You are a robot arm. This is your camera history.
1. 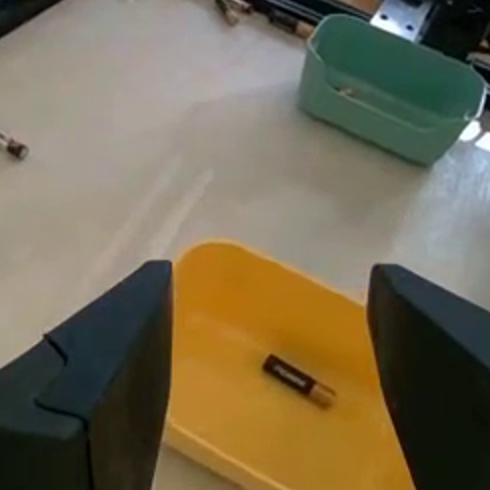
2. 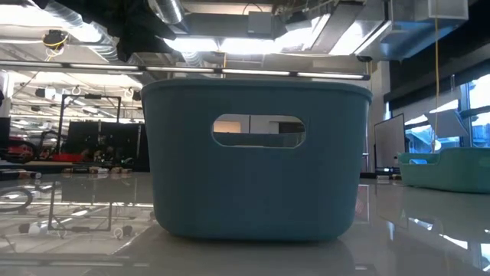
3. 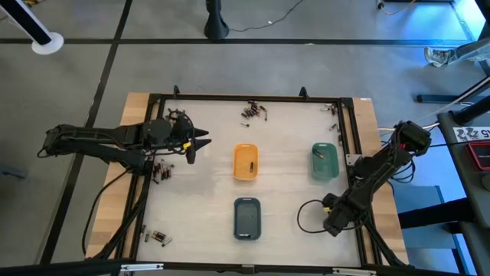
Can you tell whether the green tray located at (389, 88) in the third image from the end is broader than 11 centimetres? Yes.
